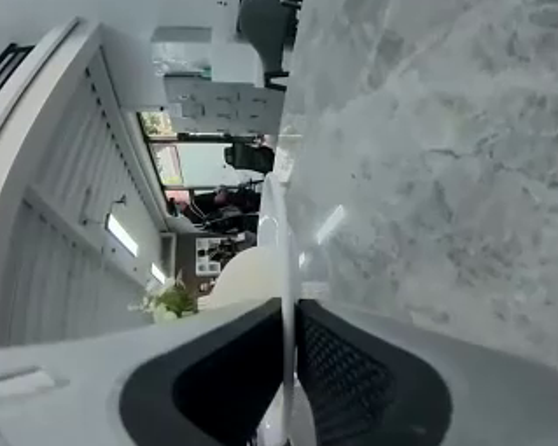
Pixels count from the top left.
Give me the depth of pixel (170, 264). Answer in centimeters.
It's roughly 571.9 centimeters from the lens.

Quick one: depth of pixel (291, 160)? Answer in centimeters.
Its depth is about 48.6 centimeters.

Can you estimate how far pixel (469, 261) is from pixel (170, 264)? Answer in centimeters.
They're about 618.4 centimeters apart.

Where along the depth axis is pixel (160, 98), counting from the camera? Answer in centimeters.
333.1 centimeters, roughly.

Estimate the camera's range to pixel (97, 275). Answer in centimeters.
336.1 centimeters.

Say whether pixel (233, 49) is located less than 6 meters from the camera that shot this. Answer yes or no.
yes

